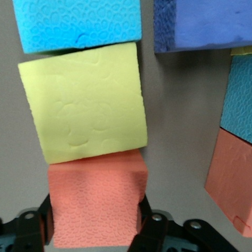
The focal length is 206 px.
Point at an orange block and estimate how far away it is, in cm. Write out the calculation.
Pixel: (96, 204)
Edges: (51, 204), (143, 197)
Size in pixels = √((143 − 51)² + (204 − 197)²) = 92 px
Actual size ≈ 5.7 cm
Depth = focal length × actual size / size in pixels = 206 × 5.7 / 92 = 12.8 cm
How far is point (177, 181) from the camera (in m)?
0.20
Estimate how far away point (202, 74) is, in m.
0.16
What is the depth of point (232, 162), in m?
0.16
